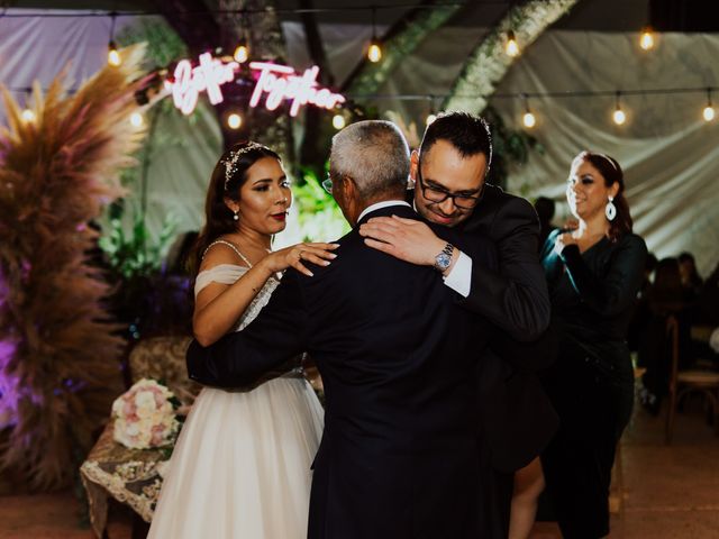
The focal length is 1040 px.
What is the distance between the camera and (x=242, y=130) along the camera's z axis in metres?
8.84

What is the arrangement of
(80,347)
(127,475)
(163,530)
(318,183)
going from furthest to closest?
(318,183)
(80,347)
(127,475)
(163,530)

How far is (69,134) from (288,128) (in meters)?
3.30

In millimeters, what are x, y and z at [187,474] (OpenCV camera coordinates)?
(-527, 627, 3182)

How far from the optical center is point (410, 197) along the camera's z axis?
2.94 meters

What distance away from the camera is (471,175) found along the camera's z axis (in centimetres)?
253

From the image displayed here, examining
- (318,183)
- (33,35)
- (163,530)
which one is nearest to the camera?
(163,530)

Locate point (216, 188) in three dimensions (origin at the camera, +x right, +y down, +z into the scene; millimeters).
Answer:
(-460, -262, 3346)

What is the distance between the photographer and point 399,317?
8.11 feet

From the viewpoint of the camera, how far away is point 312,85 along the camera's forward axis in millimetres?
8016

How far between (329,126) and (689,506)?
5.79 metres

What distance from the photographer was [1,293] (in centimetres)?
583

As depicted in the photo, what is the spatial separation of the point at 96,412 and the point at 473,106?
204 inches

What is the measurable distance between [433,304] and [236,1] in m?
6.87

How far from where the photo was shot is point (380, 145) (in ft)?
8.25

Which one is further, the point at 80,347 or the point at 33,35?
the point at 33,35

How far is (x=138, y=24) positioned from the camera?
35.1 feet

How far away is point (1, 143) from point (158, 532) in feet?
11.1

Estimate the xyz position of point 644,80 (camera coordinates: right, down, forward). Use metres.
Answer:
(3.00, -1.99, 10.95)

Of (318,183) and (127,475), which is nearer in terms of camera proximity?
(127,475)

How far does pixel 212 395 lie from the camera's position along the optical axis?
322cm

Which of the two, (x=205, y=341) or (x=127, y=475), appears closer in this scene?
(x=205, y=341)

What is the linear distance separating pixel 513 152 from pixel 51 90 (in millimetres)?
5687
